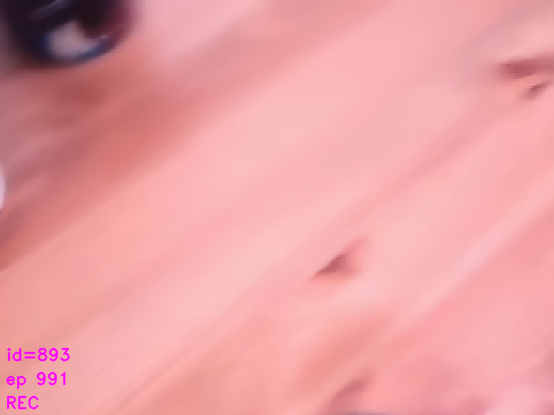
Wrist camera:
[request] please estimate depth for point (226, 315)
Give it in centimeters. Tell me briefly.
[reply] About 35.7 cm.
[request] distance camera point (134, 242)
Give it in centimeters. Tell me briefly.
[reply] I'd estimate 38.1 cm.
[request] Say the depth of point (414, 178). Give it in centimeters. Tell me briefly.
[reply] 39.4 cm or so.
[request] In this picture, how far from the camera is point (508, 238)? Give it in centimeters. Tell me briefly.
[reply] Its depth is about 37.2 cm.
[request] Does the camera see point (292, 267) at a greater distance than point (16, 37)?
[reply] no
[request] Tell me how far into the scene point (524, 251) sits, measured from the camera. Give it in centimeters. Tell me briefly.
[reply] Point (524, 251) sits about 36.8 cm away.
